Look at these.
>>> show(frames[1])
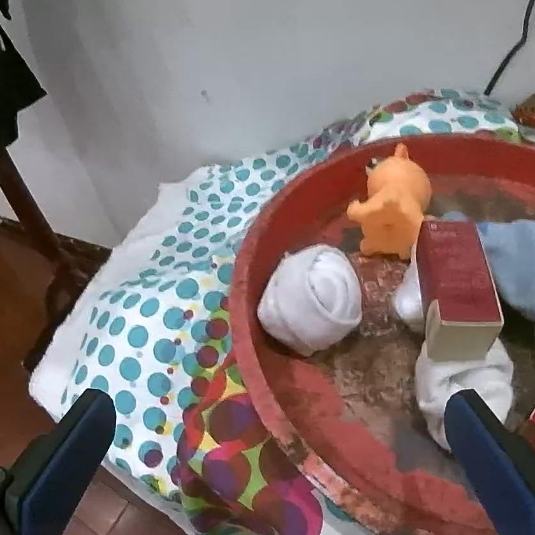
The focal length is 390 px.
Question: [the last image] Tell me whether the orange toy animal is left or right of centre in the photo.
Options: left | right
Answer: right

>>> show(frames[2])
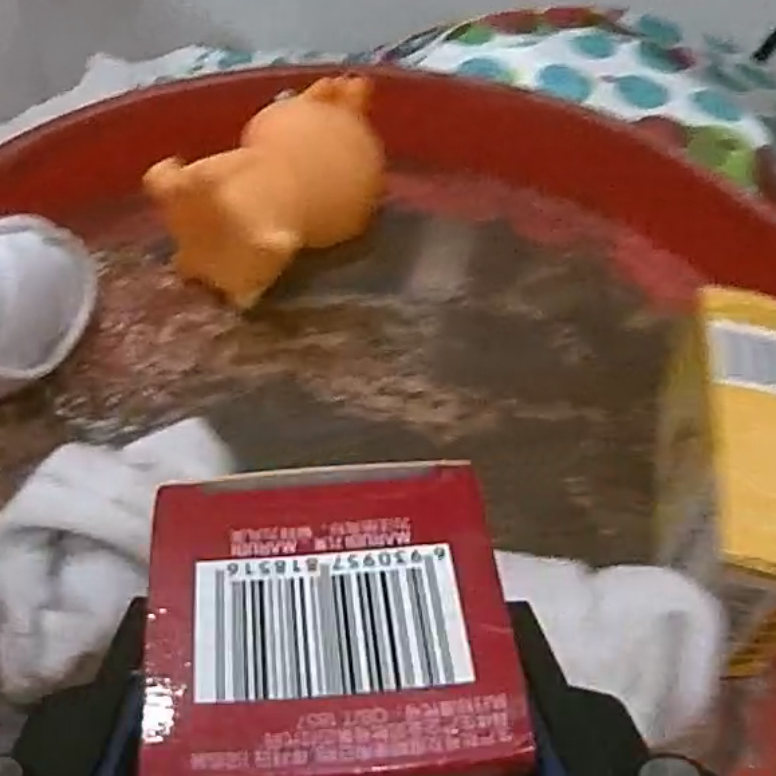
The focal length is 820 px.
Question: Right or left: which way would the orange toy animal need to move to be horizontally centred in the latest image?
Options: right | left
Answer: right

